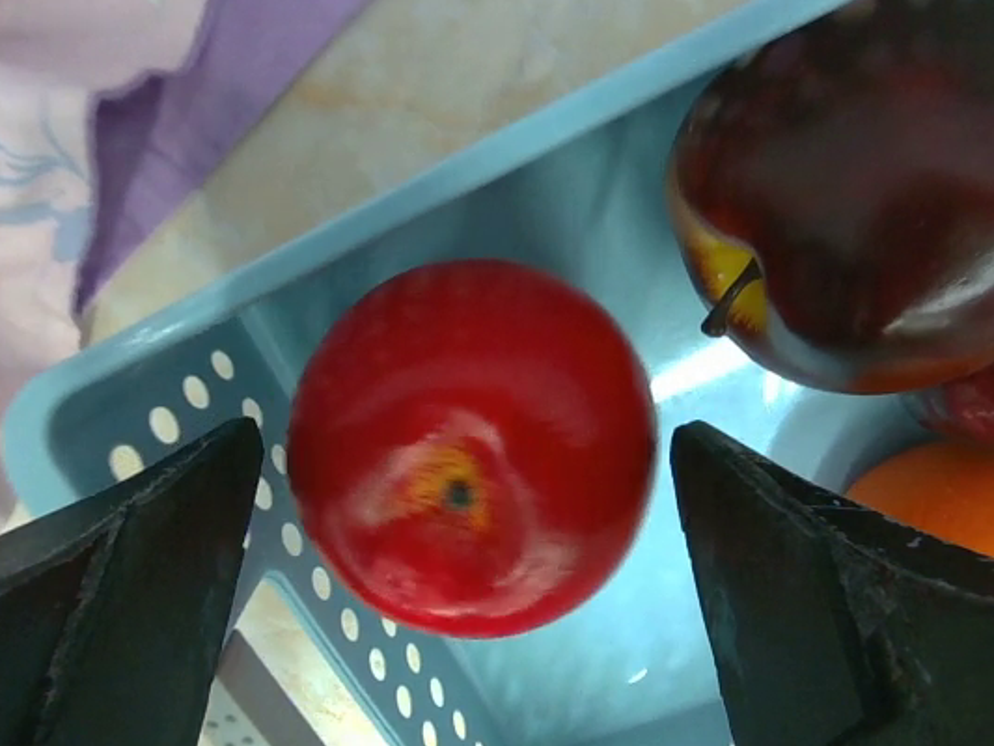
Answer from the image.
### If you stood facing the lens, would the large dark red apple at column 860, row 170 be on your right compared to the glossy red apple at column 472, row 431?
no

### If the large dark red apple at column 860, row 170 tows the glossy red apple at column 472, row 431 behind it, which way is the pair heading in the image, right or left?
right

